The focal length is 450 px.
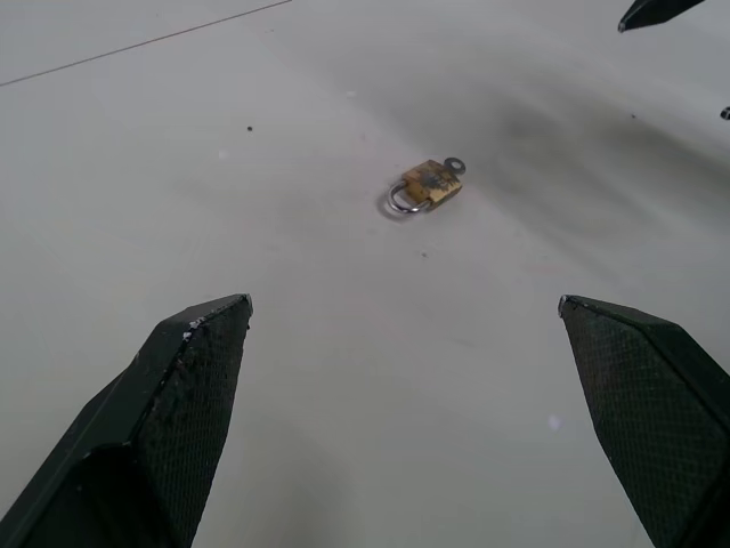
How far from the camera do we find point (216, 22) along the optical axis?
292 mm

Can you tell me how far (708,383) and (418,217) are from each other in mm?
169

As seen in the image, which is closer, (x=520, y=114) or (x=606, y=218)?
(x=606, y=218)

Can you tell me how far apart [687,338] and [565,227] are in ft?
0.588

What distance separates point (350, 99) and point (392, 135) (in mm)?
37

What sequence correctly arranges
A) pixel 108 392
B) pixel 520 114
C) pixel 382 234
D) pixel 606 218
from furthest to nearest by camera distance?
pixel 520 114
pixel 606 218
pixel 382 234
pixel 108 392

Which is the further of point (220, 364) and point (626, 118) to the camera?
point (626, 118)

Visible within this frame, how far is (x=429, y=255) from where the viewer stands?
211 mm

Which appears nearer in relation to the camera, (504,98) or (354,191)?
(354,191)

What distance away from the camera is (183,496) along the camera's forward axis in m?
0.066

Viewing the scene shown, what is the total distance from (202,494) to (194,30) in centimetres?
29.8

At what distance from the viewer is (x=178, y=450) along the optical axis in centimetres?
6.5

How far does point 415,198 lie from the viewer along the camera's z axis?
0.228 meters

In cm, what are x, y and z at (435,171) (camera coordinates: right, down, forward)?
(3.6, -5.5, 23.4)

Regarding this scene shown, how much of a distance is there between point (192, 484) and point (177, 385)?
0.016 meters

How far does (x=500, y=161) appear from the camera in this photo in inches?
10.26

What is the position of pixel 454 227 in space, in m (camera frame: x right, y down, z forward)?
(0.044, -0.025, 0.225)

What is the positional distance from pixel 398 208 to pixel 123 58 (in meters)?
0.185

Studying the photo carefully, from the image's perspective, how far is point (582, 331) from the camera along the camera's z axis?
9.3 centimetres

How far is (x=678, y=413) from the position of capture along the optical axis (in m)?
0.065

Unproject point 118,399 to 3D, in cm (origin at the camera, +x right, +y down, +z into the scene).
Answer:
(-3.3, 1.6, 6.0)

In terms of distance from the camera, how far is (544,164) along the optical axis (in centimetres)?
26.7

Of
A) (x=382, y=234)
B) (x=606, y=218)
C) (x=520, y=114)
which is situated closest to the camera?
(x=382, y=234)
